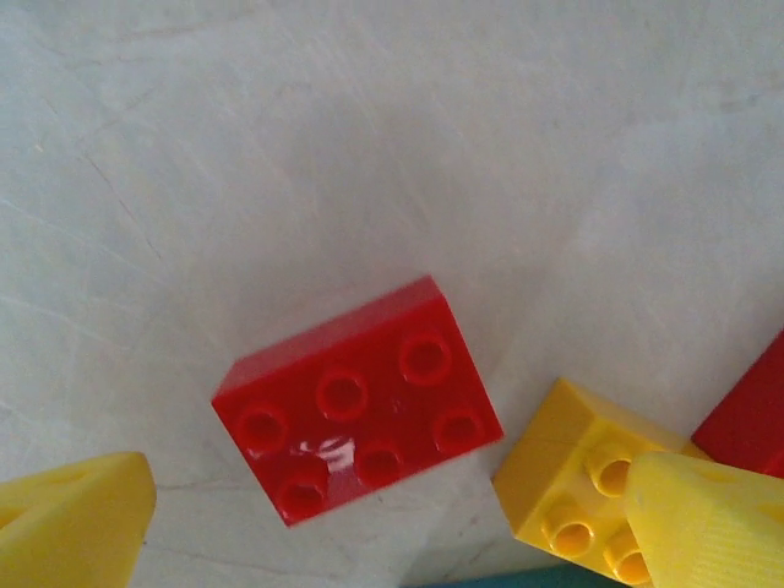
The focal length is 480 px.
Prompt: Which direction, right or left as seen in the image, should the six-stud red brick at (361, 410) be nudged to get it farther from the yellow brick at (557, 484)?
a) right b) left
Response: b) left

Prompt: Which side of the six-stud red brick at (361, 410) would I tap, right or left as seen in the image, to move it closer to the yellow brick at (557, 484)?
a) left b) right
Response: a) left

